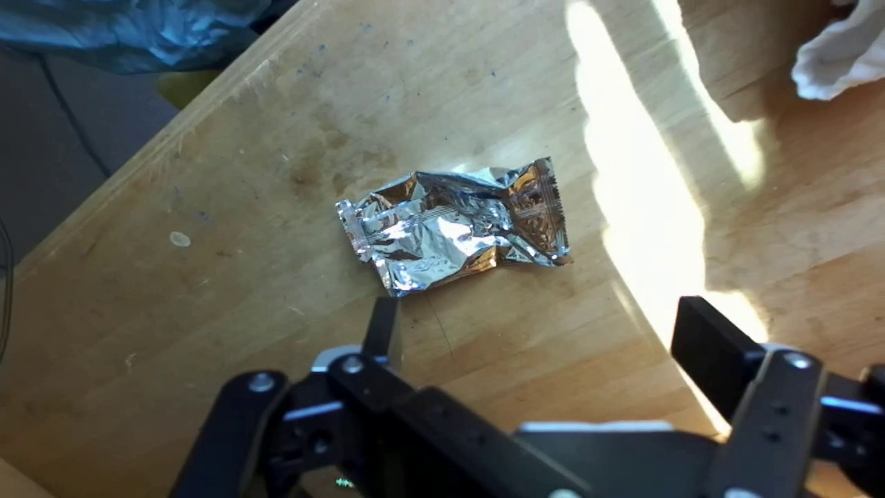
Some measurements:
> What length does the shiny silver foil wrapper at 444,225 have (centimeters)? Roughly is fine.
About 15 cm, I think.
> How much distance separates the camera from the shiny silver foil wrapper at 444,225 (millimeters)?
379 mm or so.
